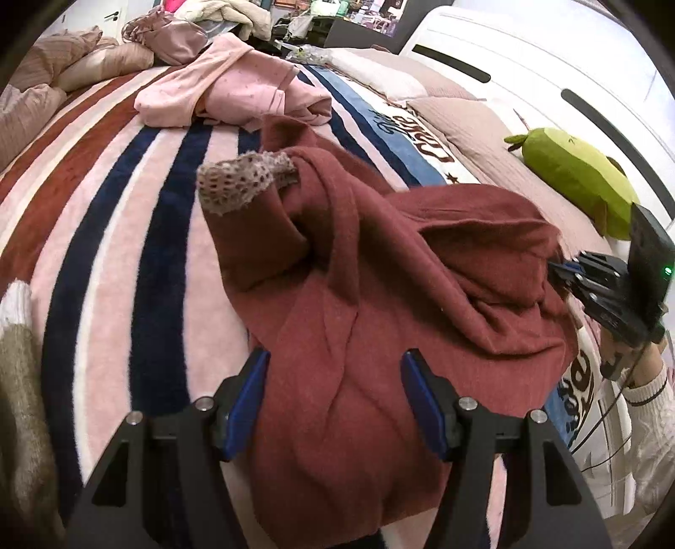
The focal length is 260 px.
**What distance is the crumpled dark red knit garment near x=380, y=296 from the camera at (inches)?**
It's about 5.0 inches away.

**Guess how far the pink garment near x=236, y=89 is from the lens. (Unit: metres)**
About 0.222 metres from the camera.

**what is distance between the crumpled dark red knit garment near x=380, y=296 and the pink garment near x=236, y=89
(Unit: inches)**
I get 11.4 inches.

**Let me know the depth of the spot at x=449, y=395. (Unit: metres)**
It's about 0.078 metres away.

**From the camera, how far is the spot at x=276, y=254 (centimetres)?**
The camera is 11.2 centimetres from the spot at x=276, y=254.

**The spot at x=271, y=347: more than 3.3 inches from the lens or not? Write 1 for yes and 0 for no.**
1

